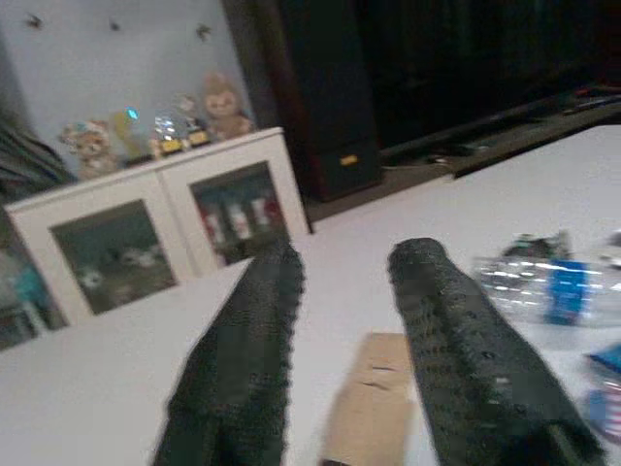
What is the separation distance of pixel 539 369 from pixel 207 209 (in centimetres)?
105.8

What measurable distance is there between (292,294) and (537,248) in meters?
0.394

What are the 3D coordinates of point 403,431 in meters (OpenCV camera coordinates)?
(0.062, 0.137, 0.268)

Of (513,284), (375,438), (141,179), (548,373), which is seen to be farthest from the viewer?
(141,179)

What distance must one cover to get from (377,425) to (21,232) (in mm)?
968

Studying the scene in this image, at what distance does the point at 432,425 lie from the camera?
74 mm

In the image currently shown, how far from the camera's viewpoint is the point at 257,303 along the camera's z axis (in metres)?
0.072

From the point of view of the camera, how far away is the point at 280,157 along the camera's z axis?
109.3cm

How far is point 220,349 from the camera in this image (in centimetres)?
6.3

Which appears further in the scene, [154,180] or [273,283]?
[154,180]

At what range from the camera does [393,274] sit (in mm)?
105

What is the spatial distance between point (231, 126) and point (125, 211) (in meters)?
0.458

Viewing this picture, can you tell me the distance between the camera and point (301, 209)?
114.7cm

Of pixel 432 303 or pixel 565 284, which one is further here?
pixel 565 284

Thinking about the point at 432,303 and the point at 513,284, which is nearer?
the point at 432,303

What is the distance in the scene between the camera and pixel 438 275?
0.258 ft

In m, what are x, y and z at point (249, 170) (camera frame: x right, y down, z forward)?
(-0.173, -0.167, 1.076)

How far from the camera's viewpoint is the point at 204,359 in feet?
0.207

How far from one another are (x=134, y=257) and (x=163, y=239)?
8.8 centimetres

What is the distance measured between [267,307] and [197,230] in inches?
40.54

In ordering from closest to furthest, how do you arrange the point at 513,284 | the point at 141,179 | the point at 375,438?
the point at 375,438, the point at 513,284, the point at 141,179

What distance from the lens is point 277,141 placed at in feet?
3.536

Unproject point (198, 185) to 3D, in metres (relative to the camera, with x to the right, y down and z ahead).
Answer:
(-0.303, -0.121, 1.038)
